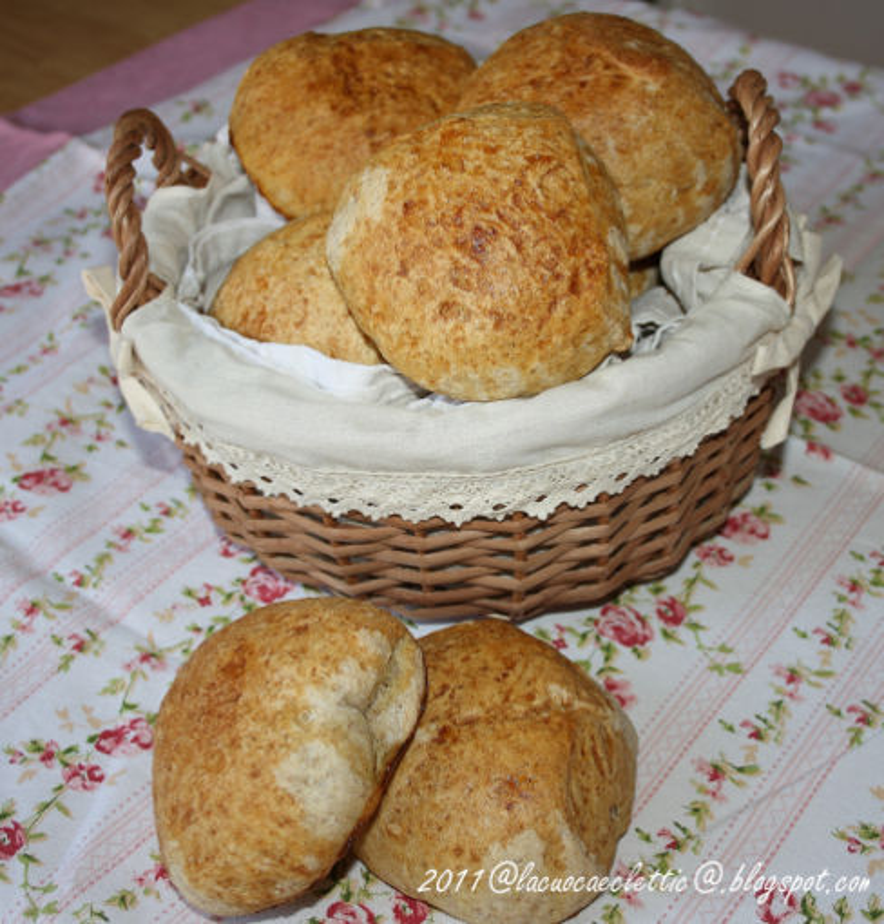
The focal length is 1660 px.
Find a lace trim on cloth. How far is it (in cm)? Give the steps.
Position in the image: (475, 488)
Opposite edges: (182, 439), (741, 412)
Size in the image = √((741 − 182)² + (439 − 412)²) = 560 px
True size ≈ 20.5 cm
Distance from the camera = focal length × true size ÷ size in the image = 1660 × 20.5 ÷ 560 = 60.8 cm
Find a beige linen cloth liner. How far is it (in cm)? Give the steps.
Position in the image: (442, 437)
Opposite edges: (116, 366), (796, 383)
Size in the image = √((796 − 116)² + (383 − 366)²) = 680 px
True size ≈ 25.0 cm
Distance from the camera = focal length × true size ÷ size in the image = 1660 × 25.0 ÷ 680 = 61.0 cm
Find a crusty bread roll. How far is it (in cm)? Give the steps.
Position in the image: (278, 747)
Opposite edges: (187, 899), (365, 606)
Size in the image = √((365 − 187)² + (899 − 606)²) = 343 px
True size ≈ 11.5 cm
Distance from the camera = focal length × true size ÷ size in the image = 1660 × 11.5 ÷ 343 = 55.7 cm
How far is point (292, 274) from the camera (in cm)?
65.5
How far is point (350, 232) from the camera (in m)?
0.61
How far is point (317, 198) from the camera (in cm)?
69.8
